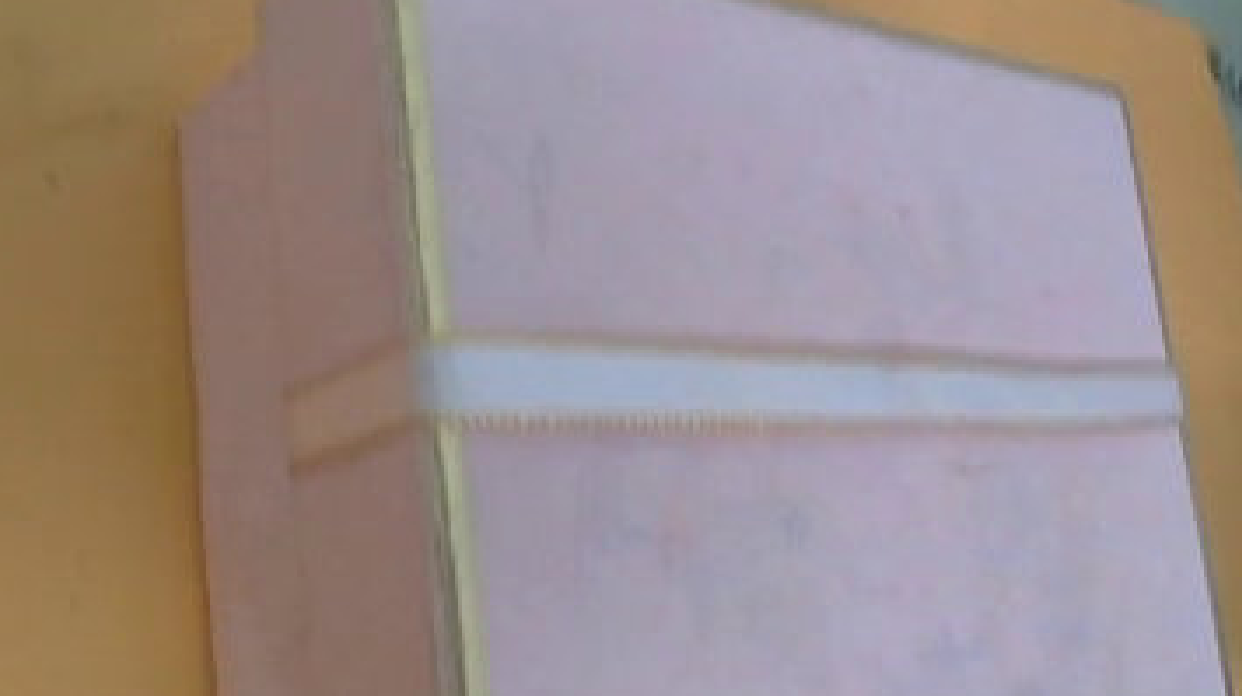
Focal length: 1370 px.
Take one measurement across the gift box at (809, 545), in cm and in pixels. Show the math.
Real size ≈ 15.8 cm
Edge pixels: (212, 597), (1195, 512)
Size in pixels = √((1195 - 212)² + (597 - 512)²) = 987 px
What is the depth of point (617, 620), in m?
0.153
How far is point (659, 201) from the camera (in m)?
0.169
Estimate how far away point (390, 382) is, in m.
0.146
